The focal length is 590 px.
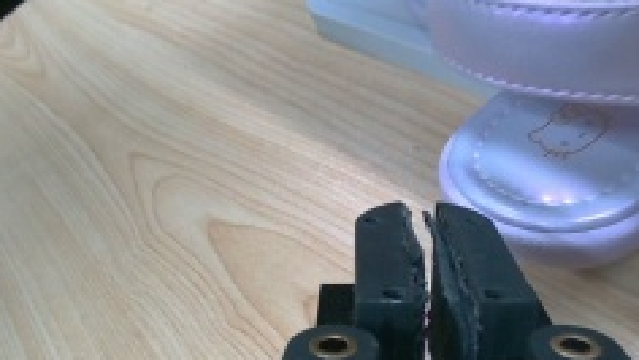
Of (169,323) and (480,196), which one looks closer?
(480,196)

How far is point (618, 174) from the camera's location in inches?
4.94

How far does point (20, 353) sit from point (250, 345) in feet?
0.321

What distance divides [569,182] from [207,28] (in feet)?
0.734

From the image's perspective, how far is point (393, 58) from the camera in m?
0.216

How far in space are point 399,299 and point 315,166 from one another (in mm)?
129

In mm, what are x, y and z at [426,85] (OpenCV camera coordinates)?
(38, -33, 205)

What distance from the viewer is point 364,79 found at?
0.729 feet

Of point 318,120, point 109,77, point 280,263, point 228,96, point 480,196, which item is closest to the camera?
point 480,196

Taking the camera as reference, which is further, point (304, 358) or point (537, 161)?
point (537, 161)

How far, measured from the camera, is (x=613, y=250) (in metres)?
0.123

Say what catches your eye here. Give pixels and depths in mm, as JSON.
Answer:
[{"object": "lilac sandal", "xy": [594, 144], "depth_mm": 133}]

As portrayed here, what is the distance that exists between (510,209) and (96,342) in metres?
0.145

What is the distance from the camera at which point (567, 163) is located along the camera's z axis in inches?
5.23

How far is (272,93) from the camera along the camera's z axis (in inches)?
9.64

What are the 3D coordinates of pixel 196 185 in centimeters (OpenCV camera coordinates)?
(-4.6, 0.2, 22.8)

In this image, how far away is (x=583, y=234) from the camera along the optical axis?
0.124 m

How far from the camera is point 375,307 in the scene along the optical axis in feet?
0.247
